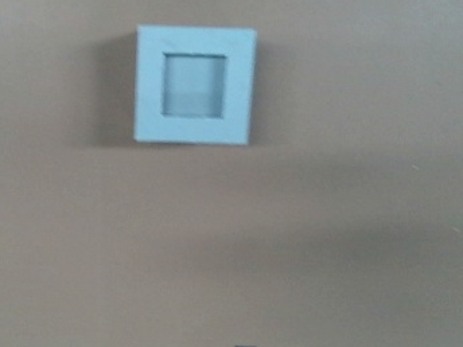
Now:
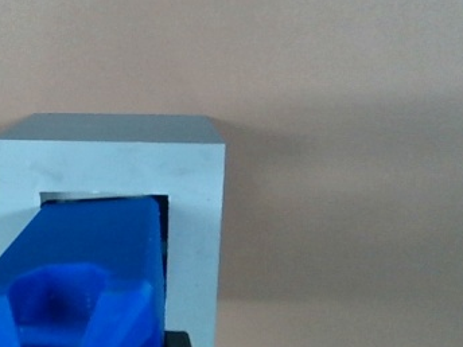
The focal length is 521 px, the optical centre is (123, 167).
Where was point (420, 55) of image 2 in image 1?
[352, 2]
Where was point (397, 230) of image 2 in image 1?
[341, 103]
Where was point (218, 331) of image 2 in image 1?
[239, 165]
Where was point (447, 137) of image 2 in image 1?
[368, 48]
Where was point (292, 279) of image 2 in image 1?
[283, 132]
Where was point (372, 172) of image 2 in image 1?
[327, 68]
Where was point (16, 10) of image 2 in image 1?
out of view
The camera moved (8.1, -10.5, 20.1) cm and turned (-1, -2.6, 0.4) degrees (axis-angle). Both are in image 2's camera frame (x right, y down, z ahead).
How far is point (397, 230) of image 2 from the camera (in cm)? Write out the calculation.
Match in image 1: (341, 103)
Lens distortion: small
Corrected for the turn = (341, 103) rotated by (1, 2.6, -0.4) degrees = (369, 91)
Disparity in y = 91 − 230 = -139 px
Pixels from centre = 91 − 167 = -76 px
Depth = (focal length × move down − pixels from centre × move ahead) / disparity = (521 × (-10.5) − (-76) × 20.1) / (-139) = (-5470.5 − (-1527.6)) / (-139) = -3942.9 / (-139) = 28.4 cm
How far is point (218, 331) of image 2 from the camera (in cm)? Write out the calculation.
Match in image 1: (239, 165)
Lens distortion: small
Corrected for the turn = (239, 165) rotated by (1, 2.6, -0.4) degrees = (264, 155)
Disparity in y = 155 − 331 = -176 px
Pixels from centre = 155 − 167 = -12 px
Depth = (focal length × move down − pixels from centre × move ahead) / disparity = (521 × (-10.5) − (-12) × 20.1) / (-176) = (-5470.5 − (-241.2)) / (-176) = -5229.3 / (-176) = 29.7 cm
